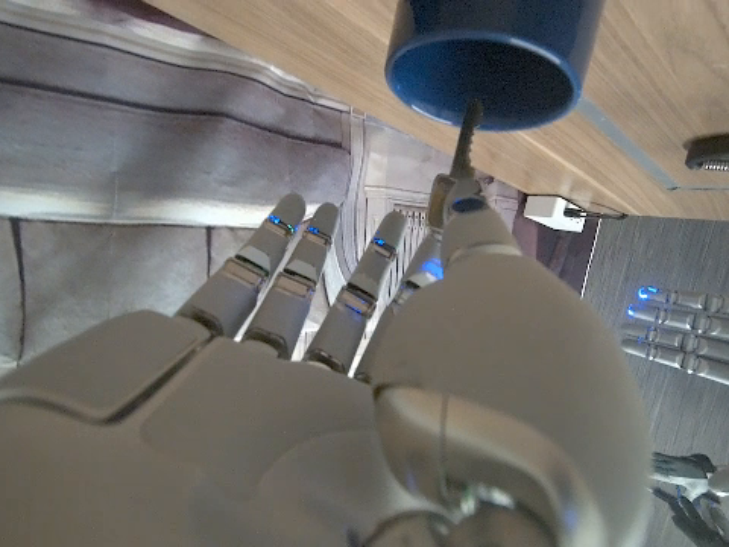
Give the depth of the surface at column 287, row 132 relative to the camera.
about 45.9cm

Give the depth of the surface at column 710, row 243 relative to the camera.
about 150.0cm

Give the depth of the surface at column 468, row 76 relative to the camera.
about 17.3cm

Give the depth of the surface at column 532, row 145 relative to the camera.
about 48.9cm

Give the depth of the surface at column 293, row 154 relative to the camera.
about 46.4cm

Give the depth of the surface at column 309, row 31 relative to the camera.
about 34.0cm

